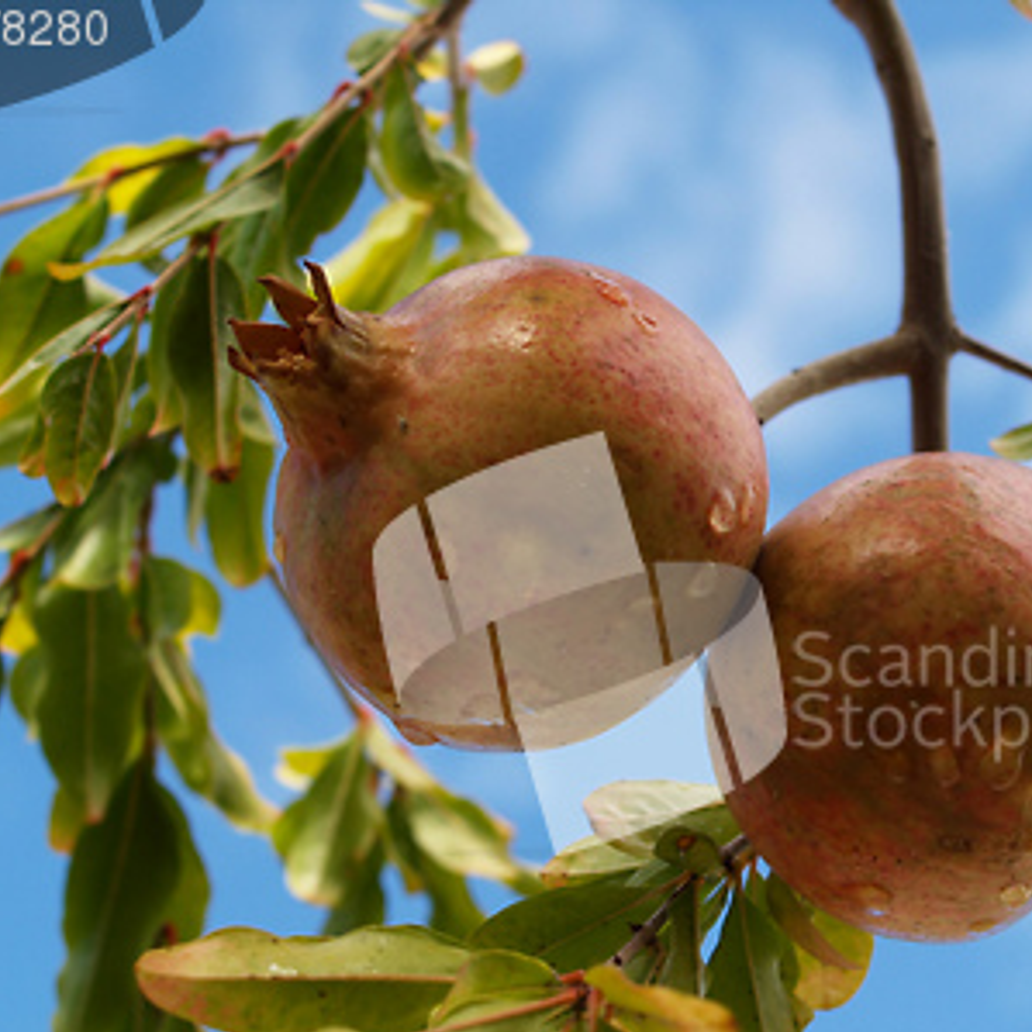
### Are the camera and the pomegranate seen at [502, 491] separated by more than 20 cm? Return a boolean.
True

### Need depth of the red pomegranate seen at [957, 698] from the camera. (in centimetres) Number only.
39.2

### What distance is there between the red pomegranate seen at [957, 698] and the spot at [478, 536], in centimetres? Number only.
8.2

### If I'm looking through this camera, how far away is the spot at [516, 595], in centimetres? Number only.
38.8

